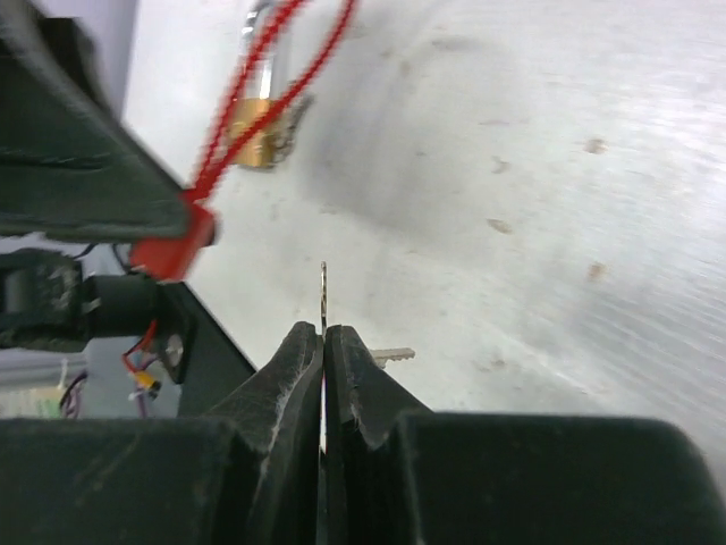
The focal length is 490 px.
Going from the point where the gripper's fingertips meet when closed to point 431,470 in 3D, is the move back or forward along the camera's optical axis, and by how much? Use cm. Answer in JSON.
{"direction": "back", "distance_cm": 11.4}

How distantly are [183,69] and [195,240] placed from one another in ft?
1.210

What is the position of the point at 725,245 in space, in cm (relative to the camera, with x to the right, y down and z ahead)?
(10.3, -0.8, 14.5)

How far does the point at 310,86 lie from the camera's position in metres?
0.304

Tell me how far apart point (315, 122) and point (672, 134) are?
0.194 metres

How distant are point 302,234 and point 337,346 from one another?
0.633 ft

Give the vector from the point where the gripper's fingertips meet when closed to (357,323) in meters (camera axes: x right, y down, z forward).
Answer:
(0.009, 0.009, 0.116)

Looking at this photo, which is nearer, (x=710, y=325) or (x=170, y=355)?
(x=710, y=325)

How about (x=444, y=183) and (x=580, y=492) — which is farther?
(x=444, y=183)

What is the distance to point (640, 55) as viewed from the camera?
16.2 cm

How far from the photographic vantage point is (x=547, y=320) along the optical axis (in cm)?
18.4

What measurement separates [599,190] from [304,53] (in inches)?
8.33

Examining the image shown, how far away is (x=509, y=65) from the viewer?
0.198 metres

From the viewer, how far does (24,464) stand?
1.20 inches

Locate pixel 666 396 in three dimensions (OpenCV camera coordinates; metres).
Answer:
(0.092, 0.038, 0.155)

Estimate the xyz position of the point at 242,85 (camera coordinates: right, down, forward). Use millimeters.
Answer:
(-42, -64, 167)

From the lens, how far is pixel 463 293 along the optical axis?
213mm

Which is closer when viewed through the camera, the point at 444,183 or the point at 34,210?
the point at 34,210

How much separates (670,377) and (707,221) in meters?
0.047

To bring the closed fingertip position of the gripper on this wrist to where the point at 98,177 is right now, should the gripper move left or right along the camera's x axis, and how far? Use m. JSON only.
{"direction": "left", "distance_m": 0.080}

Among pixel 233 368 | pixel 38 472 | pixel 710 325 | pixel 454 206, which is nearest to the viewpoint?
pixel 38 472

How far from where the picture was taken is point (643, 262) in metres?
0.160

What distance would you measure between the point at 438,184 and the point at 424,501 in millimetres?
201

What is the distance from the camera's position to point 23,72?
0.162m

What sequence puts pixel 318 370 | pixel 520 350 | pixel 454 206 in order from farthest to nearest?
pixel 454 206 → pixel 520 350 → pixel 318 370

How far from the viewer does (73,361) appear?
0.725 metres

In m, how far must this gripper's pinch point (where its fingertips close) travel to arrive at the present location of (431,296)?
0.089
